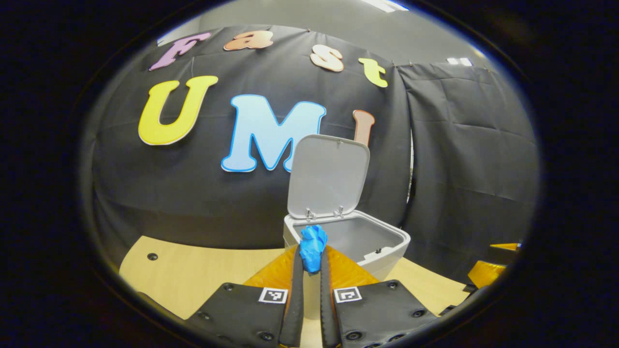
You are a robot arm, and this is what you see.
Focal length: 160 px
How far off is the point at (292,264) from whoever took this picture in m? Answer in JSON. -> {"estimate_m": 0.101}
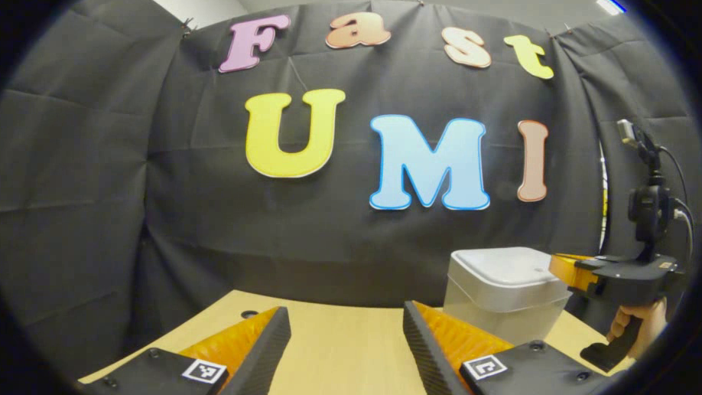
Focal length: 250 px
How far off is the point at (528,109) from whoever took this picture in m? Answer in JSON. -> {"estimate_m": 0.775}
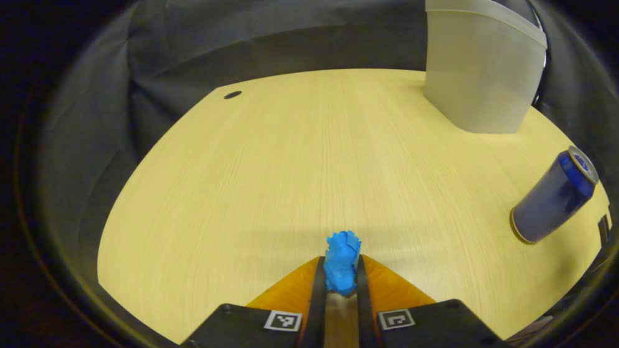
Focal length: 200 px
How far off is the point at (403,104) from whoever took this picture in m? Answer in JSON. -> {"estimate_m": 0.356}
